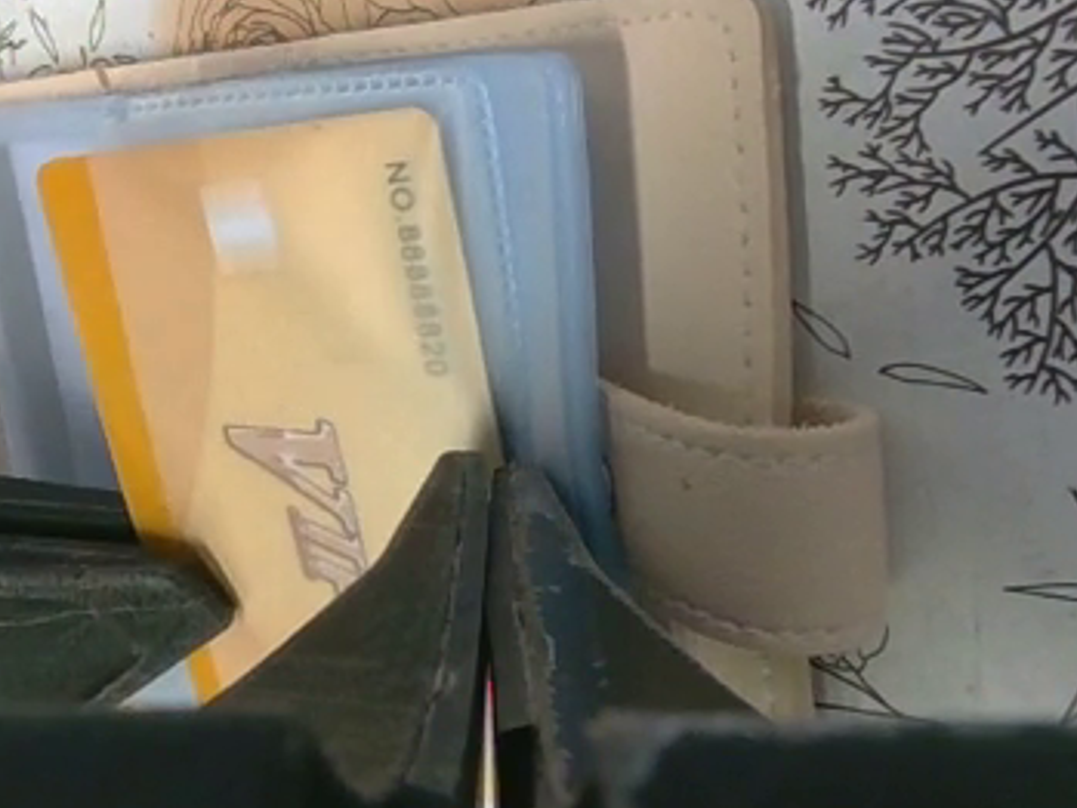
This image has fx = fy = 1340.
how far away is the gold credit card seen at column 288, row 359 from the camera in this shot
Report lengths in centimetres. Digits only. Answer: 16
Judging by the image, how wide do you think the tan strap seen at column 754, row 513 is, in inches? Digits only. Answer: 1
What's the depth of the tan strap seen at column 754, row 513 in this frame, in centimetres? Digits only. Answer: 13
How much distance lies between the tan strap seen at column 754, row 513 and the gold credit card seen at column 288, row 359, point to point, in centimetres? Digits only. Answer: 6
